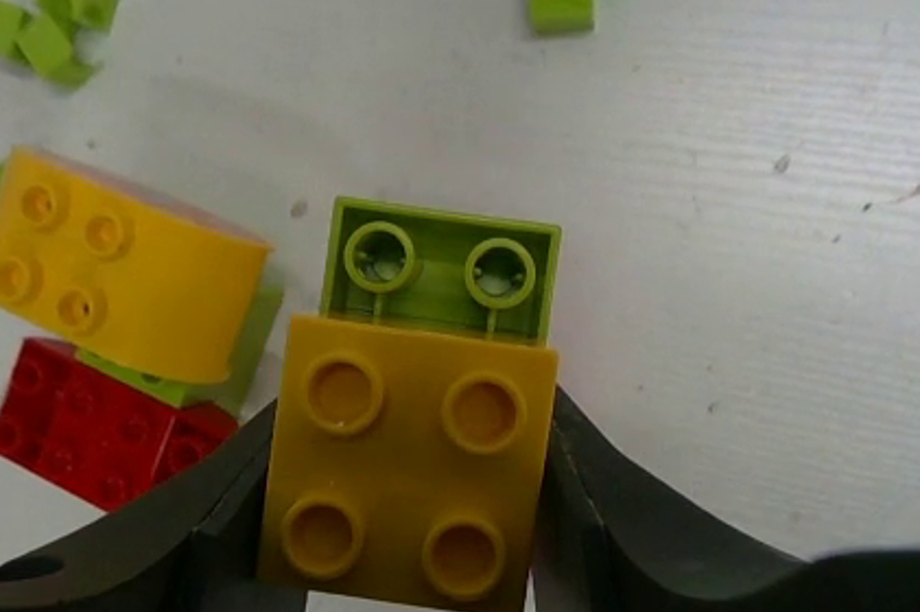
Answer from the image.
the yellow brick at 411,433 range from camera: 0.104 metres
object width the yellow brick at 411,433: 0.032 metres
